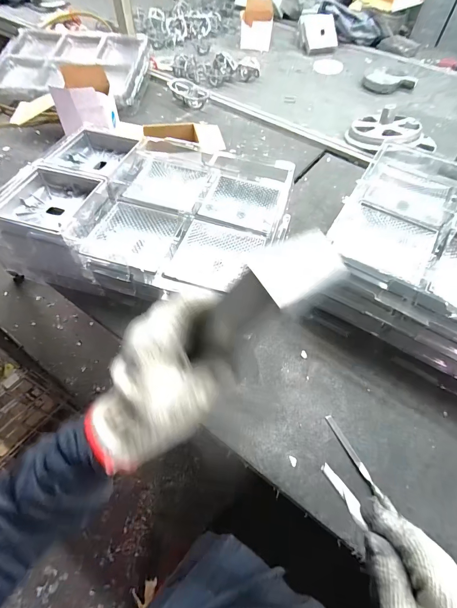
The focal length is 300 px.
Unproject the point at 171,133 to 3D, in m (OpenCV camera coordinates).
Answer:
(-0.145, -0.436, 0.775)

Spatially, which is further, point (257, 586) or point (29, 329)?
point (29, 329)

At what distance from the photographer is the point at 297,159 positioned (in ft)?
2.899

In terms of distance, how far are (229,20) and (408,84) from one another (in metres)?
0.959

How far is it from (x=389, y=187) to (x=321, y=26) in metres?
1.272

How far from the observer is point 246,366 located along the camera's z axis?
0.513 meters

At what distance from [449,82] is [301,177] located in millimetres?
992

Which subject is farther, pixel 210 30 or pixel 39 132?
pixel 210 30

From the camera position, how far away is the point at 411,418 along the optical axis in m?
0.470

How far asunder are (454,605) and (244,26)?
6.197 feet

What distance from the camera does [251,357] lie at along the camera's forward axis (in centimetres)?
52.1

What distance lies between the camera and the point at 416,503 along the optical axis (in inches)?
16.37

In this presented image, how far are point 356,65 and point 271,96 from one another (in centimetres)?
52.4

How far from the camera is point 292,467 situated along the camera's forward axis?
0.436 m

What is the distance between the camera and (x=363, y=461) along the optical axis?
44.4 cm

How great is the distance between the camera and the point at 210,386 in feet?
0.774

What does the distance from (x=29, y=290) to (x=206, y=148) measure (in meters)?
1.299

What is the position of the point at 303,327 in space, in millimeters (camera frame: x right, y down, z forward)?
(138, 43, 559)

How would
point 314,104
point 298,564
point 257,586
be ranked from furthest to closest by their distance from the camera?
point 314,104 > point 298,564 > point 257,586

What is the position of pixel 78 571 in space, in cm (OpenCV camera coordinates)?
(-47.0, 83.9, 95.0)

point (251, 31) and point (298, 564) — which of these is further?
point (251, 31)

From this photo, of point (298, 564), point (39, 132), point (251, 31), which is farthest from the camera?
point (251, 31)

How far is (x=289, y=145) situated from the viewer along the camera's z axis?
36.80 inches
